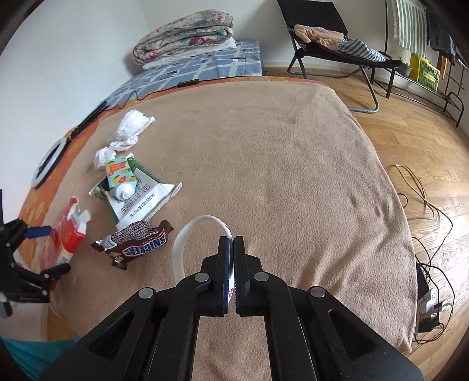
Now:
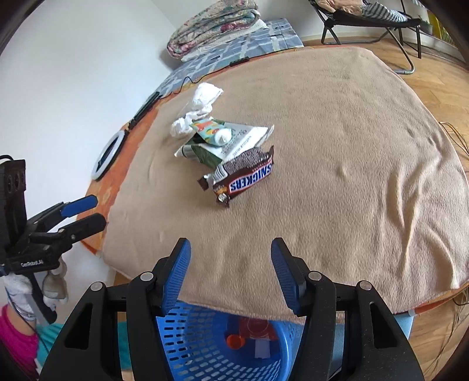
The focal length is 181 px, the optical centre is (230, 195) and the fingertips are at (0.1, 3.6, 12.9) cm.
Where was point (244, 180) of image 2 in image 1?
[136, 248]
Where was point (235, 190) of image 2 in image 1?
[130, 254]
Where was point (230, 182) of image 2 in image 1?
[123, 249]
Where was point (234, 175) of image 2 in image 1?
[124, 244]
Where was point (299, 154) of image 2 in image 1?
[203, 223]
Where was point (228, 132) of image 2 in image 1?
[131, 186]
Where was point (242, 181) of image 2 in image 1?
[135, 249]
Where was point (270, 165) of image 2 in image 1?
[165, 236]
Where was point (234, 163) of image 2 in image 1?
[121, 235]
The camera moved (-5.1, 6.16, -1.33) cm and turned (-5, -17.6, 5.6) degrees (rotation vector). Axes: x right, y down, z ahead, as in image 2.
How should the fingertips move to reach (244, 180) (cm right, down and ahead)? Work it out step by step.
In image 1: (136, 248)
Lens distortion: too large to triangulate
Estimated depth ≈ 19.4 cm
Right of the camera = (x − centre x) × depth / focal length = (244 − 230) × 19.4 / 181 = 1.5 cm
Down from the camera = (y − centre y) × depth / focal length = (180 − 195) × 19.4 / 181 = -1.6 cm
Offset = (right, down, depth) − fingertips = (1.5, -1.6, 19.4) − (0.1, 3.6, 12.9) = (1.4, -5.2, 6.5) cm
Would closing now pinch that exact spot? no
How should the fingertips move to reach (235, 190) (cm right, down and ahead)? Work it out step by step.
In image 1: (130, 254)
Lens distortion: too large to triangulate
Estimated depth ≈ 20.3 cm
Right of the camera = (x − centre x) × depth / focal length = (235 − 230) × 20.3 / 181 = 0.6 cm
Down from the camera = (y − centre y) × depth / focal length = (190 − 195) × 20.3 / 181 = -0.6 cm
Offset = (right, down, depth) − fingertips = (0.6, -0.6, 20.3) − (0.1, 3.6, 12.9) = (0.5, -4.2, 7.4) cm
Would closing now pinch that exact spot? no
